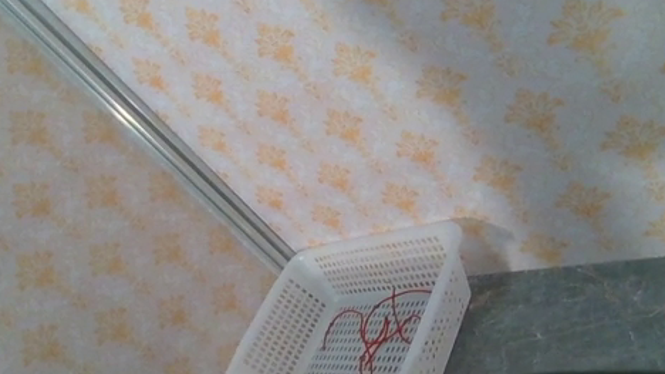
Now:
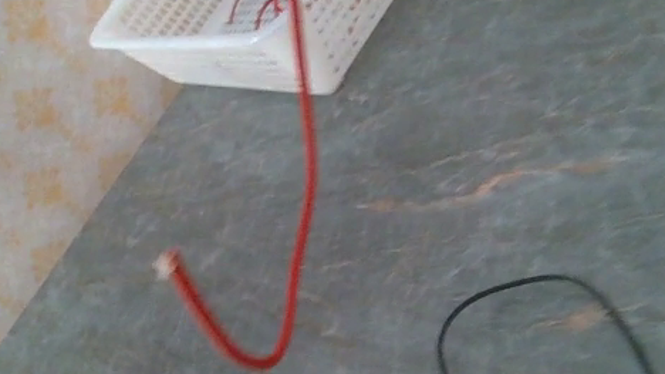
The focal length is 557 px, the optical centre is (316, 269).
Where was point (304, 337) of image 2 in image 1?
out of view
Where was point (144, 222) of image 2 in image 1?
out of view
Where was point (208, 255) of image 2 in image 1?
out of view
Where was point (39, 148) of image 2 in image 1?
out of view
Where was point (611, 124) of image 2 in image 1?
out of view
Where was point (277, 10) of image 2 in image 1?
[363, 340]
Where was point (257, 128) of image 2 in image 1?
out of view
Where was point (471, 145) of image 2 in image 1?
out of view
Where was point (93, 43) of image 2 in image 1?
out of view
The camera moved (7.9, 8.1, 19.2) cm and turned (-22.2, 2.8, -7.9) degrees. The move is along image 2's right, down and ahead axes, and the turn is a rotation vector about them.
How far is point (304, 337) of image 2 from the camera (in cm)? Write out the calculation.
Match in image 1: out of view, so can't triangulate
Depth ≈ 38.7 cm
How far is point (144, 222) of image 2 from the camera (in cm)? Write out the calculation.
Match in image 1: out of view, so can't triangulate
Depth ≈ 57.3 cm
